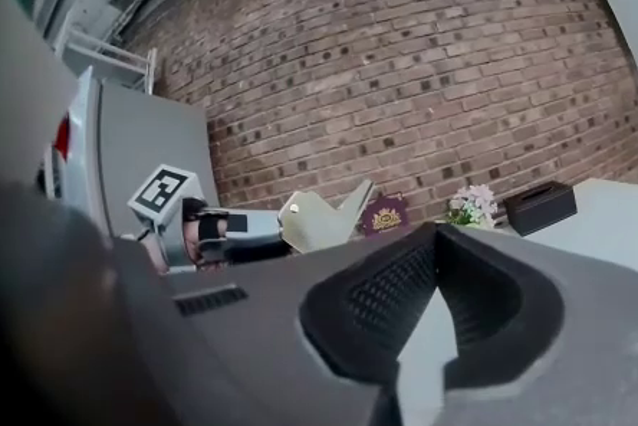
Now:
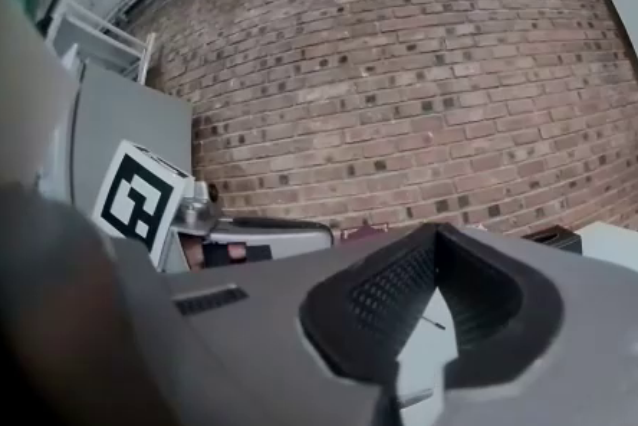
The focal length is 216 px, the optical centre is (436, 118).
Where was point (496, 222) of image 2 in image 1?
[497, 183]
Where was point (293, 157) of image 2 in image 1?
[309, 144]
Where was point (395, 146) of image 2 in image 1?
[401, 123]
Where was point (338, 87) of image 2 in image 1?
[343, 76]
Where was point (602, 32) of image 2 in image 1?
[584, 4]
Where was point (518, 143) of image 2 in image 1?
[510, 111]
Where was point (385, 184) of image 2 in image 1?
[395, 159]
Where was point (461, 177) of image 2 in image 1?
[463, 146]
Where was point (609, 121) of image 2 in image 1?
[596, 86]
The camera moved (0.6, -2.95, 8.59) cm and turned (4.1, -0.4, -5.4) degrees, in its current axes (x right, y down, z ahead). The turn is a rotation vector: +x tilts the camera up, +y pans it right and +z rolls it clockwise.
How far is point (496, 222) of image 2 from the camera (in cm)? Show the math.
In image 1: (497, 183)
Lens distortion: too large to triangulate
Depth by eye ~ 71.7 cm
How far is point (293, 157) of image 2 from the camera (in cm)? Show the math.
In image 1: (309, 144)
Lens distortion: too large to triangulate
Depth by eye ~ 69.9 cm
